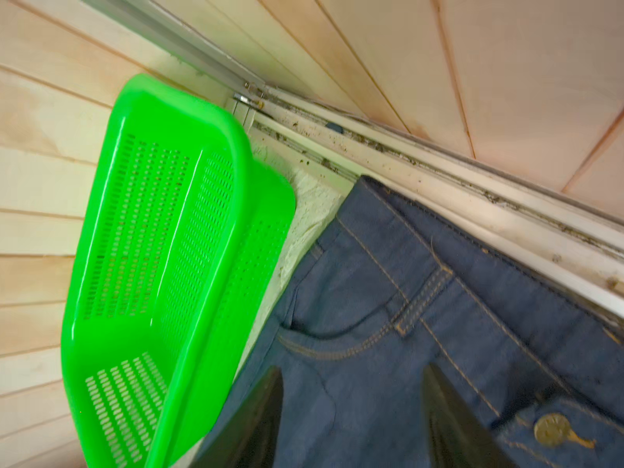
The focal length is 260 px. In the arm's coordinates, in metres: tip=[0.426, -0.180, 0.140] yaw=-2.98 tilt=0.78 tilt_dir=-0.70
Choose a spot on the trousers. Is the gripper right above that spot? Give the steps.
Trousers: at (402, 296)
Going straight down, the gripper lands at: (431, 316)
Gap right in the image: about -0.022 m
Gap up in the image: about 0.012 m
Image right, in the arm's axes = (cos(yaw), sin(yaw)) = (cos(-2.98), sin(-2.98)) = (-0.987, -0.161)
Image up, in the arm's axes = (-sin(yaw), cos(yaw)) = (0.161, -0.987)
Move = gap right * image right + gap up * image up = -0.022 * (-0.987, -0.161) + 0.012 * (0.161, -0.987) = (0.024, -0.008) m
New position = tip + move = (0.426, -0.180) + (0.024, -0.008) = (0.450, -0.188) m
Distance to move = sqrt(0.024^2 + (-0.008)^2) = 0.025 m
Lined up (within 0.02 m)? 0.025 >= 0.02, so no
